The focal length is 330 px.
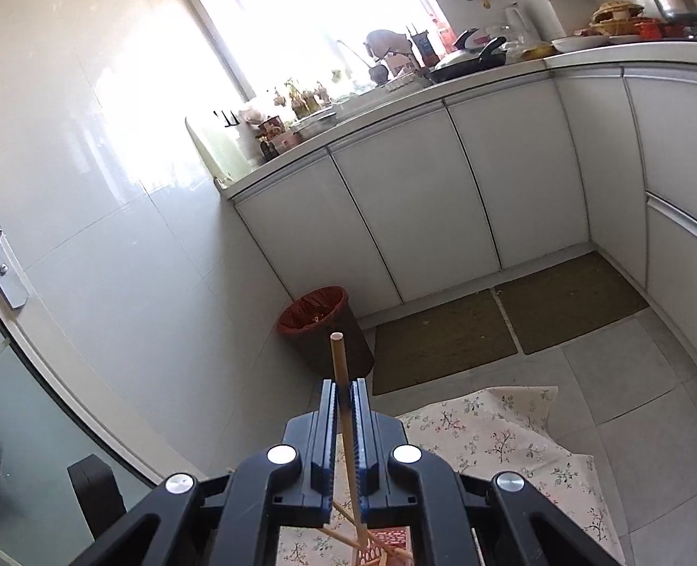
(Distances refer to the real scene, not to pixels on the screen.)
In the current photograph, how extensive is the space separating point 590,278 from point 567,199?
30.0cm

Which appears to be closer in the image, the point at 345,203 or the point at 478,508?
the point at 478,508

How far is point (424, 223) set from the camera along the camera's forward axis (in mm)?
1092

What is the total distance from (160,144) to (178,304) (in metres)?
0.52

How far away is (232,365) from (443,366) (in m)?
0.65

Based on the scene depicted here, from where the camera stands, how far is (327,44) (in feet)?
4.39

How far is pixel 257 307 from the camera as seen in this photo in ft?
3.53

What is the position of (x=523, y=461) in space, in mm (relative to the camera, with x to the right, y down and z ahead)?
(272, 267, 400)

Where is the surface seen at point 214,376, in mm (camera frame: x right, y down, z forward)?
(-347, 237, 781)

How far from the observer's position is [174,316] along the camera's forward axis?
72.7 cm

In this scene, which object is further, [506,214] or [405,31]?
[405,31]

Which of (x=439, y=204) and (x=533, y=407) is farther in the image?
(x=439, y=204)

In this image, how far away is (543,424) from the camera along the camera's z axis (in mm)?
530

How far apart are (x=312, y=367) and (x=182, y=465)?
71.1 centimetres

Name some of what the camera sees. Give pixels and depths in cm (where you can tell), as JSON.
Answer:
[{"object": "pink basket", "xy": [393, 563], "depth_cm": 29.9}, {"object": "cream cloth", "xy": [499, 437], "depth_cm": 45.0}, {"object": "pale tiled floor", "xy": [660, 384]}]

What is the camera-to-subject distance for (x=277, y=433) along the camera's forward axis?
3.022 feet

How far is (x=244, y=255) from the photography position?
1102 mm

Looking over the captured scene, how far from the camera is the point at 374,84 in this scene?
4.519 ft
